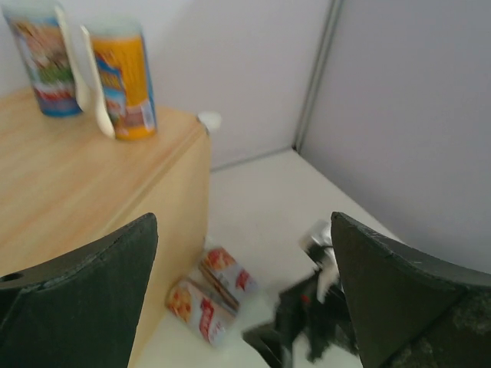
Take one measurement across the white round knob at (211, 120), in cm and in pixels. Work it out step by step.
Physical size ≈ 3.8 cm
Endpoints: (204, 111), (218, 129)
Size in pixels = √((218 − 204)² + (129 − 111)²) = 23 px
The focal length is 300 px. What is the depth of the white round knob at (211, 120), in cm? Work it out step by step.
Depth = focal length × physical size / size in pixels = 300 × 3.8 / 23 = 49.6 cm
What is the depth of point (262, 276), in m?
0.627
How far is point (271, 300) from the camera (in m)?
0.587
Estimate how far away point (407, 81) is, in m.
0.688
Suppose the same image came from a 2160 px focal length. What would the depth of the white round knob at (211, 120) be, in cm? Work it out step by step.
Depth = focal length × physical size / size in pixels = 2160 × 3.8 / 23 = 356.9 cm
